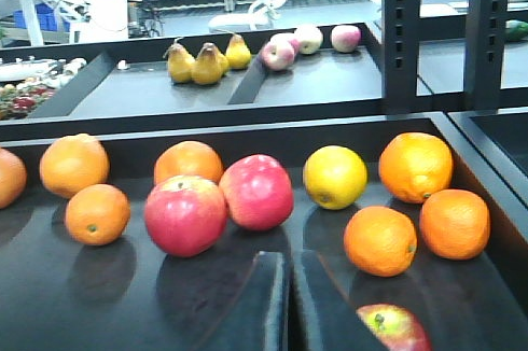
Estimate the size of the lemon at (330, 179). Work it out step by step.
Real size ≈ 8.3 cm
Edge pixels: (312, 198), (357, 153)
Size in pixels = √((357 − 312)² + (198 − 153)²) = 64 px
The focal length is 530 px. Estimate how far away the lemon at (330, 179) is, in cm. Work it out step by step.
Depth = focal length × real size ÷ size in pixels = 530 × 8.3 ÷ 64 = 68.7 cm
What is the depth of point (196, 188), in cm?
61.6
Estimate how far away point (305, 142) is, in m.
0.838
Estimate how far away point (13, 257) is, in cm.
66.7
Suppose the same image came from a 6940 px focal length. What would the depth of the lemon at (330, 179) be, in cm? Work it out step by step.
Depth = focal length × real size ÷ size in pixels = 6940 × 8.3 ÷ 64 = 900.0 cm
